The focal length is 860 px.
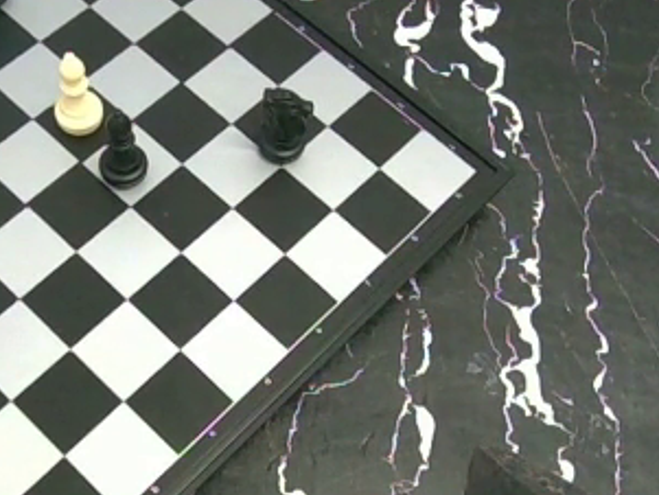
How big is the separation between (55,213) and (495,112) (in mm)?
251

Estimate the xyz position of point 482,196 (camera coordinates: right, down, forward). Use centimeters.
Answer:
(7.6, -2.5, 45.2)

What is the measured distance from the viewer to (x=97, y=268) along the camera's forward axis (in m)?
0.402

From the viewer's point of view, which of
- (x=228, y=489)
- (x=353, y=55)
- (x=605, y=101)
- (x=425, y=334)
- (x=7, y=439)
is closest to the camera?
(x=7, y=439)

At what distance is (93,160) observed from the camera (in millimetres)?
429

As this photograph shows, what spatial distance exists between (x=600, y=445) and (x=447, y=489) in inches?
3.16

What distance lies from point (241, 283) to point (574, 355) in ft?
0.562

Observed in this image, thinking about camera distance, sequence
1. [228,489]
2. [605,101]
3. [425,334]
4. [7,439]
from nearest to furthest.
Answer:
1. [7,439]
2. [228,489]
3. [425,334]
4. [605,101]

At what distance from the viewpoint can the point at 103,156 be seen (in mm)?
421

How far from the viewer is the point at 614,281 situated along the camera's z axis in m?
0.467

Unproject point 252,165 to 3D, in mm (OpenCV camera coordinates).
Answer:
(-40, -41, 442)

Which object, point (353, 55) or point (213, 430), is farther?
point (353, 55)

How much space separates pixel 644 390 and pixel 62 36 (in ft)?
1.158

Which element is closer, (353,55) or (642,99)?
(353,55)

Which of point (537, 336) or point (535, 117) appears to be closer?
point (537, 336)

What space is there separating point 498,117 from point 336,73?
0.319ft

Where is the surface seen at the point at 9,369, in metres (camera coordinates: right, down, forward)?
(-0.144, 0.054, 0.372)

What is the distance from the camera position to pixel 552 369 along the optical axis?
0.437m

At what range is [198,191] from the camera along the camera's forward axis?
1.412 feet

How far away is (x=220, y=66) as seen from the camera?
470 millimetres

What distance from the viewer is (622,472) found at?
16.39 inches

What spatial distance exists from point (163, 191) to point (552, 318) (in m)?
0.207

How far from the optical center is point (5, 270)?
39.4 cm
